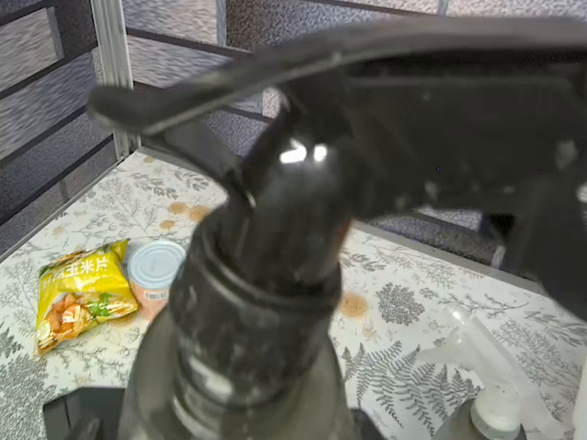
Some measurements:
Q1. Find the real distance, not the image one, between the spot at (90, 359) and the spot at (321, 26).
[A] 29 in
[B] 45 in
[C] 19 in
A1. C

Q2. Distance of the spot at (84, 83) from the lens?
[A] 31 in
[B] 66 in
A2. A

Q3. What's the camera depth reading for the spot at (10, 180)?
[A] 47 in
[B] 16 in
[C] 27 in
[D] 9 in
A3. C

Q4. distance camera the spot at (294, 18)
[A] 26 in
[B] 40 in
[C] 62 in
[D] 17 in
A4. A

Q5. Is the spot at (321, 26) nearer the camera than the spot at (90, 359) is?
[A] Yes
[B] No
A5. B

Q6. In this image, is the spot at (86, 350) over 30 in away from the camera?
[A] Yes
[B] No
A6. B

